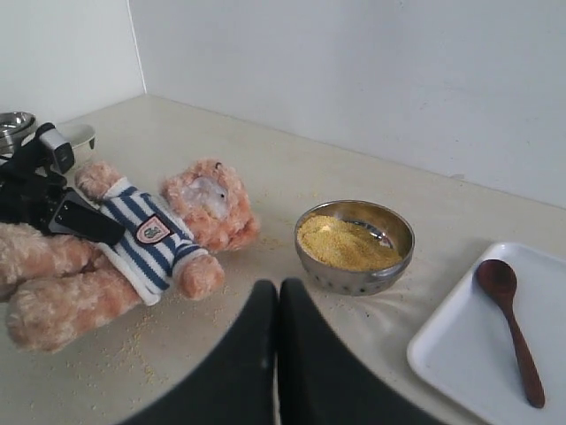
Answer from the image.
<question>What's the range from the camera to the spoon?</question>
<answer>51.3 cm</answer>
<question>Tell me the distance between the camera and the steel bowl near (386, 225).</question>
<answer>54.3 cm</answer>
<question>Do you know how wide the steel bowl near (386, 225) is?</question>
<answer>13.3 cm</answer>
